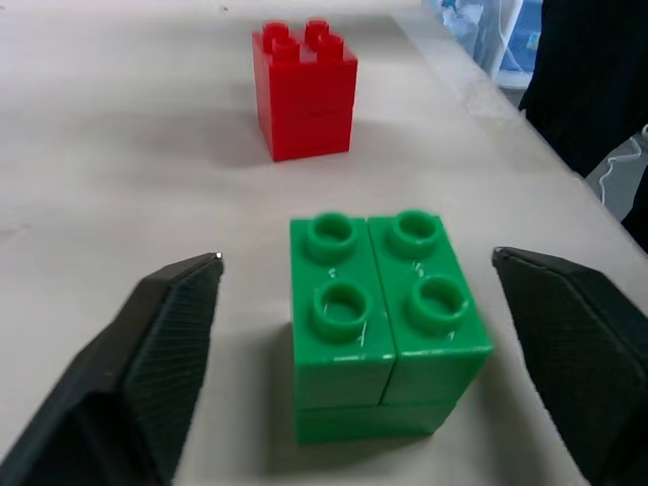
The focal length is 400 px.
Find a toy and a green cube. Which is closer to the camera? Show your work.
Toy: at (305, 68), depth ≈ 13.6 cm
Green cube: at (345, 353), depth ≈ 6.7 cm
Compare the depths: 6.7 < 13.6
Closer to the camera: green cube
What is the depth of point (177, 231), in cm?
12.6
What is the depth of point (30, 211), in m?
0.129
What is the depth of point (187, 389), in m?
0.075
